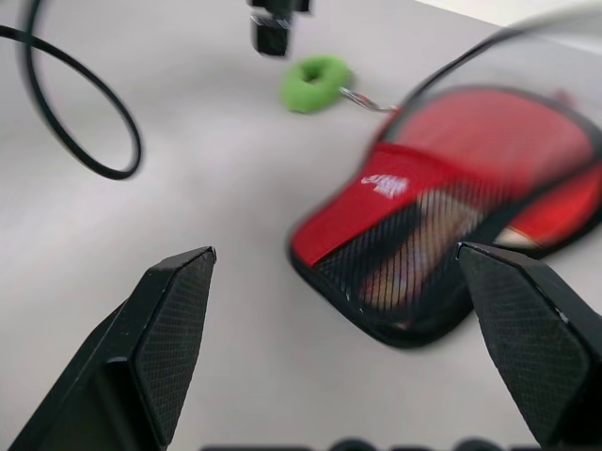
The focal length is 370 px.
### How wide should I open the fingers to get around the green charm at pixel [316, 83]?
Around 0.075m.

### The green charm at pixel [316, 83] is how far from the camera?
Around 0.353m.

